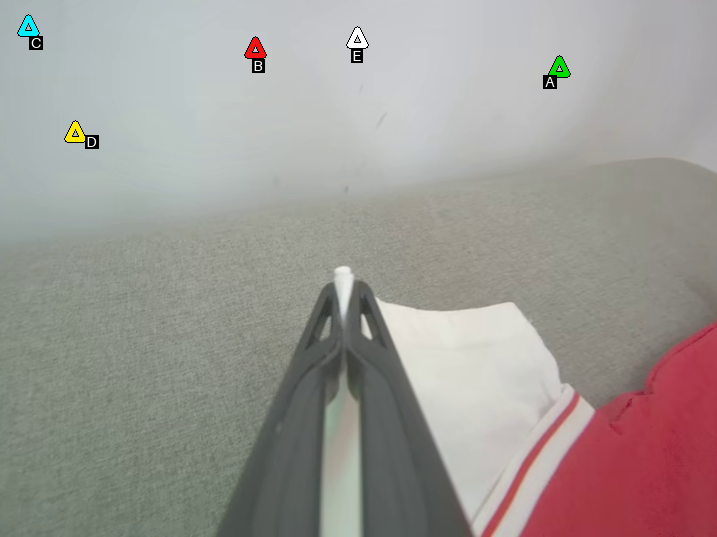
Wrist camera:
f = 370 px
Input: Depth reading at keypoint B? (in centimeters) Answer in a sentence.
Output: The camera's distance to keypoint B comes out to 30.6 centimetres.
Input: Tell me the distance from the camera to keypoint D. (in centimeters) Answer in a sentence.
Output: From the viewpoint of this photo, keypoint D is 28.2 centimetres away.
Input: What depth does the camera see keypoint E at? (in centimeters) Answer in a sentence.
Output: Keypoint E has a depth from the camera of 33.7 centimetres.
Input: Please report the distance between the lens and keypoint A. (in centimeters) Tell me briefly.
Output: The camera depth at keypoint A is 47.0 centimetres.
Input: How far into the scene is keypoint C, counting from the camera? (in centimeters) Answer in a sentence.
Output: The distance between the lens and keypoint C is 23.0 centimetres.
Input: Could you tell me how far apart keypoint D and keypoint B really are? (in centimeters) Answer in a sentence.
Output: The segment joining keypoint D and keypoint B has a length of 16.4 centimetres.
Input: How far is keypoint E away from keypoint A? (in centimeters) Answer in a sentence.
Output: The vector from keypoint E to keypoint A has a length of 28.9 centimetres.
